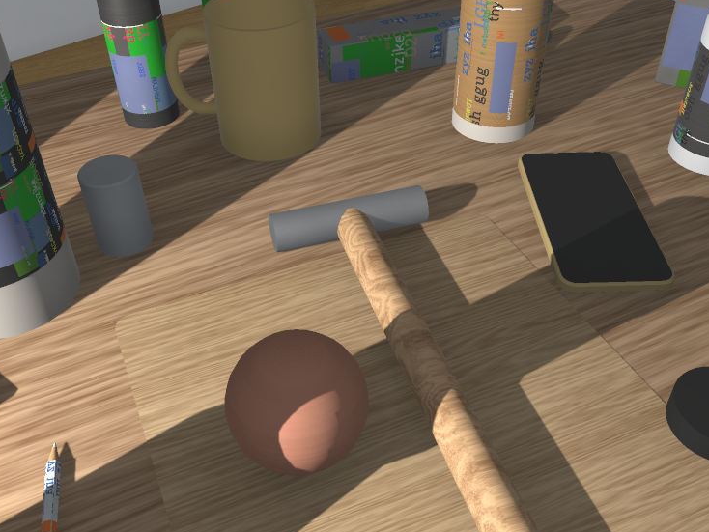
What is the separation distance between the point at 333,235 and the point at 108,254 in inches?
6.20

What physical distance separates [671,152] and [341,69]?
0.979 feet

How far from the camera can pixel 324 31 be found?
2.366 ft

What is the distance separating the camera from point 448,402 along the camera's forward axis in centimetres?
39.9

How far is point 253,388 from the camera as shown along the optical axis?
0.358 meters

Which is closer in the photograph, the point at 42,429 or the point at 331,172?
the point at 42,429

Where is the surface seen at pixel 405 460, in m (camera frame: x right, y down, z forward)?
(0.027, 0.102, 0.403)

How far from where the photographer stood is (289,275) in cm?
51.4

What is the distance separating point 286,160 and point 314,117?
0.042 meters

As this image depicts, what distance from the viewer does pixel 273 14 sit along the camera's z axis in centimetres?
62.5

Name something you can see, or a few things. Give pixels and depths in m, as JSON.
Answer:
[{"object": "box", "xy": [388, 44], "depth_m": 0.713}, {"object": "ball", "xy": [297, 402], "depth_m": 0.351}, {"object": "phone", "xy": [592, 224], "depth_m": 0.540}, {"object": "cylinder", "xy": [116, 205], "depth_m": 0.502}]

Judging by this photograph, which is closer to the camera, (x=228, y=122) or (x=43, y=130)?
(x=228, y=122)

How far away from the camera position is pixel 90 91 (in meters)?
0.716

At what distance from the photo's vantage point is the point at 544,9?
572 millimetres

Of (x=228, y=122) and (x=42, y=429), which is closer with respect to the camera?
(x=42, y=429)

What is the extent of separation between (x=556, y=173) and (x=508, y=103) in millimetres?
71

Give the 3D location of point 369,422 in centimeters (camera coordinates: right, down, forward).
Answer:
(0.8, 8.6, 42.2)

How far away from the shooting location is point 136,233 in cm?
52.4
